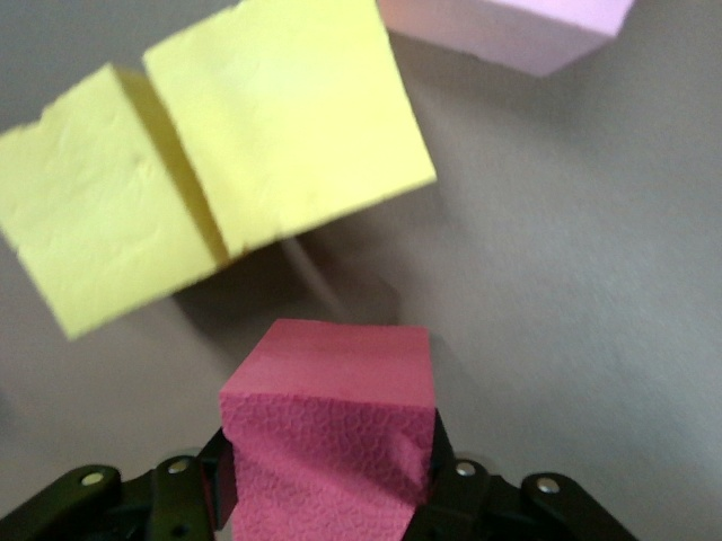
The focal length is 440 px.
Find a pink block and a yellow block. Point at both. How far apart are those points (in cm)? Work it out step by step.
Pink block: pixel (533, 36), depth: about 12.0 cm
Yellow block: pixel (106, 220), depth: about 12.9 cm
Gap in the image plane: about 13.3 cm
Depth gap = 12.9 - 12.0 = 0.9 cm
Straight-line distance = sqrt(gap in the image plane^2 + depth gap^2) = sqrt(13.3^2 + 0.9^2) = 13.3 cm
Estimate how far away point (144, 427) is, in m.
0.22
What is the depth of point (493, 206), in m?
0.17
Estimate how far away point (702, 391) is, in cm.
18.4
